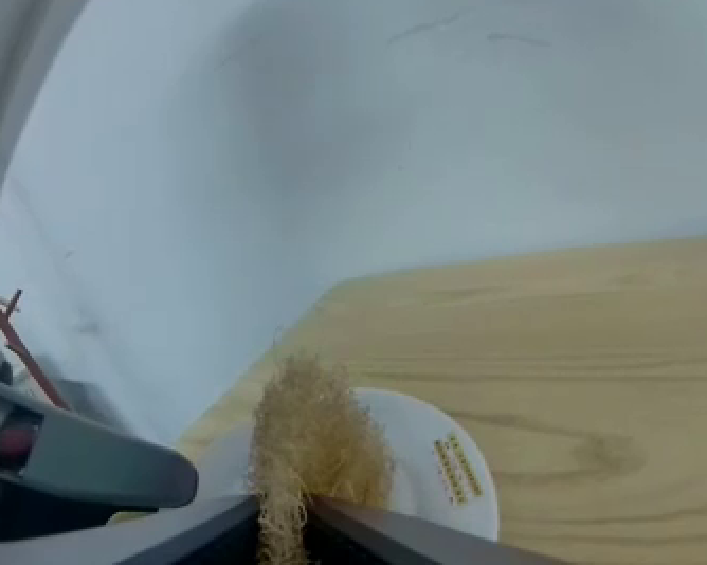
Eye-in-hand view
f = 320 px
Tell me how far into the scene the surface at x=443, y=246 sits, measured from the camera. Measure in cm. I'd say 34.9 centimeters.
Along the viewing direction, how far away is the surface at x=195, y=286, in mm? Looks like 508 millimeters.
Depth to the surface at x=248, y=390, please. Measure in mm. Maybe 249 millimeters.
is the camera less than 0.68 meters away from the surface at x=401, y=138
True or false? true
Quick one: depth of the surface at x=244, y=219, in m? Depth: 0.417 meters.
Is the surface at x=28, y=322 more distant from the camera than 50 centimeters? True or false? true
